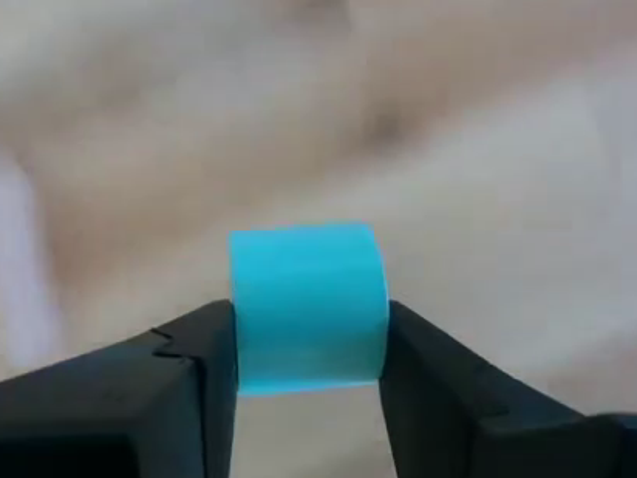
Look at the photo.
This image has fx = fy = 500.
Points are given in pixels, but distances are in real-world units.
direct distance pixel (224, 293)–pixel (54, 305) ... 5.9 centimeters.
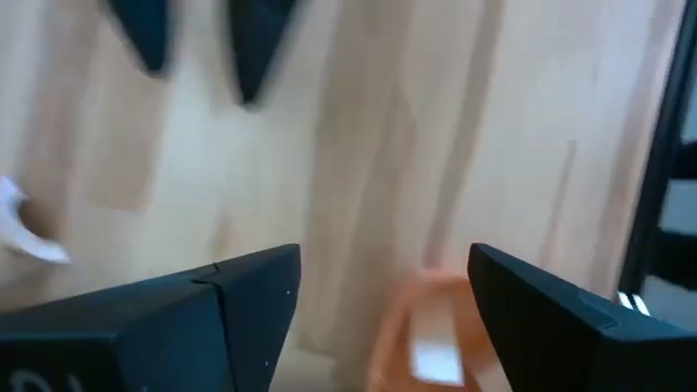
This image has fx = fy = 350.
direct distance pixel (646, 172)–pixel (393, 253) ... 19.2 centimeters.
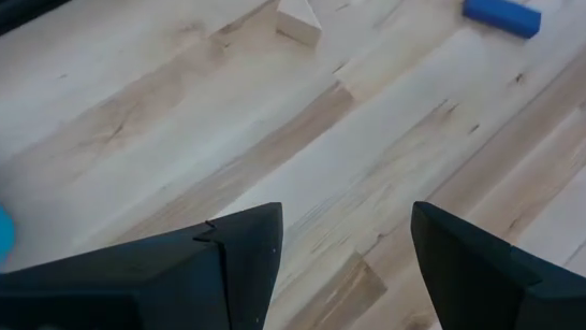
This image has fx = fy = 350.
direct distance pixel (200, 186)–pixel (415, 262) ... 18.6 centimeters.
